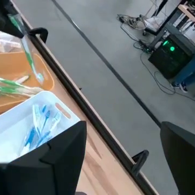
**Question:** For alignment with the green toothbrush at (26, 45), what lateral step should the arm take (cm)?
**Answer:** Close to 18.3 cm left.

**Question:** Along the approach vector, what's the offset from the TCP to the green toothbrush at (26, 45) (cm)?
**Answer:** That'd be 29.1 cm.

